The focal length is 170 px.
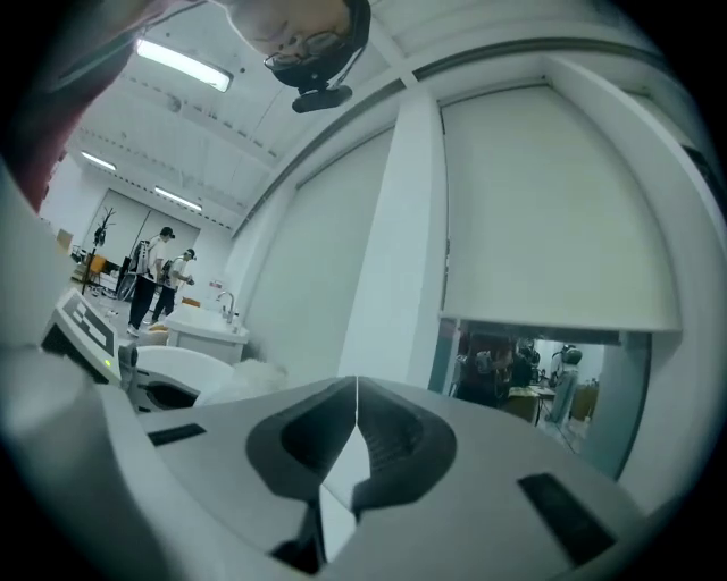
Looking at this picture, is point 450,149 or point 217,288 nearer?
point 450,149

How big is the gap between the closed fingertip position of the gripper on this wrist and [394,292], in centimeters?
33.5

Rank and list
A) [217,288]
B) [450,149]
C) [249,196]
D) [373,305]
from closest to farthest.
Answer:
[373,305] < [450,149] < [217,288] < [249,196]

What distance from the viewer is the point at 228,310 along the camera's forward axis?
1.22 meters

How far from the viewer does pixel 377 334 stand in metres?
0.42

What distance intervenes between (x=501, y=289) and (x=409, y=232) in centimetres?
30.0

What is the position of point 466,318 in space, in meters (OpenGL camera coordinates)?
(0.295, -0.071, -0.428)

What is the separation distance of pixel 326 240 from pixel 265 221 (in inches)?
46.29

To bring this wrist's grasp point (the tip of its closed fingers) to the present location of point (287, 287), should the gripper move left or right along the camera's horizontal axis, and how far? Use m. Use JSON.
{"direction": "left", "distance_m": 0.502}

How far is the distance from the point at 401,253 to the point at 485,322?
0.981ft

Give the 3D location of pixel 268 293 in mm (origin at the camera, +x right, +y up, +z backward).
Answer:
(-783, -4, -1362)

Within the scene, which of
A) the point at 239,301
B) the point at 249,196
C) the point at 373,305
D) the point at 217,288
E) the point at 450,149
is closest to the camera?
the point at 373,305

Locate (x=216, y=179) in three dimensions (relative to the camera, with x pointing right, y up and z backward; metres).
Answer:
(-2.672, 2.108, -2.261)

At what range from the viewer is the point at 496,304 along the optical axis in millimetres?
383

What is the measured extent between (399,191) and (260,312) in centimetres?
140.1

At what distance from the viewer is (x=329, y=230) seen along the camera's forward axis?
1.04 meters

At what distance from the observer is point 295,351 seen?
34.58 inches

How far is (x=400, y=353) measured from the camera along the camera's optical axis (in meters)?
0.36

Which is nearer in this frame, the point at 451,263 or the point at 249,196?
the point at 451,263

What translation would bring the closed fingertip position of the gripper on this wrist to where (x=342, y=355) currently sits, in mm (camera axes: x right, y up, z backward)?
(-43, -126, -359)

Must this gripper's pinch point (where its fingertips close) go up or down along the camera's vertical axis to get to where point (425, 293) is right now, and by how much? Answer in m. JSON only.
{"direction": "up", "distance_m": 0.052}

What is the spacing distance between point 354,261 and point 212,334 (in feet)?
2.96

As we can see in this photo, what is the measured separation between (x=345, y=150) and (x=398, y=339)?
1717mm

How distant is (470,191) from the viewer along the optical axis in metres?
0.52

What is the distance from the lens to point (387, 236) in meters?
0.49

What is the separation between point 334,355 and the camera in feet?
2.30

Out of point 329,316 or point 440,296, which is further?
point 329,316
